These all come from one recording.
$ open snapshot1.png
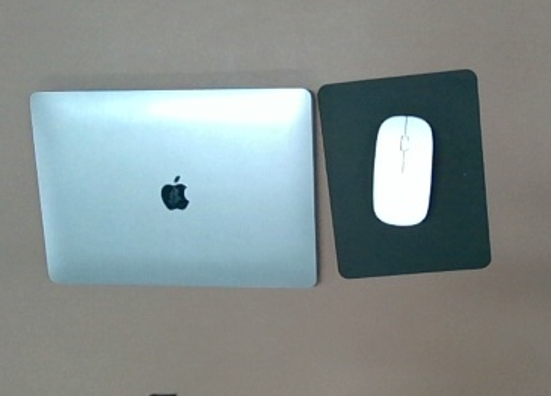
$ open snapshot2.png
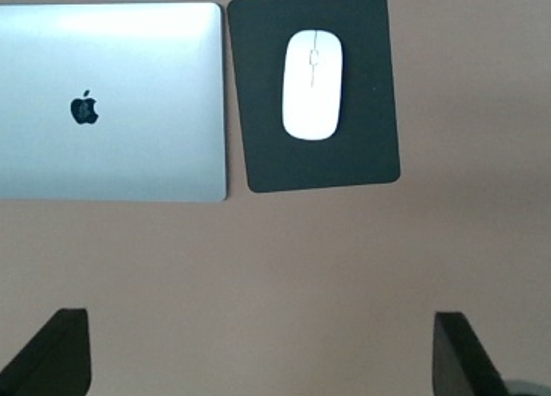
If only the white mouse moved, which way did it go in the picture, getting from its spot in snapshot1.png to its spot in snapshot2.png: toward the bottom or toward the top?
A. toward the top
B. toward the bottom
A. toward the top
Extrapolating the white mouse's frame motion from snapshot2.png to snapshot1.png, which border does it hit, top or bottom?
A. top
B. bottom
B. bottom
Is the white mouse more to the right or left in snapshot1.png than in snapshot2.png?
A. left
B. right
B. right
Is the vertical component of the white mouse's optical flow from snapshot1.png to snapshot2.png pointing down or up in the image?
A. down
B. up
B. up
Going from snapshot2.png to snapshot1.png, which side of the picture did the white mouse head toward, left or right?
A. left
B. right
B. right
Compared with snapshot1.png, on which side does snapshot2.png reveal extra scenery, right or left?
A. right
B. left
A. right
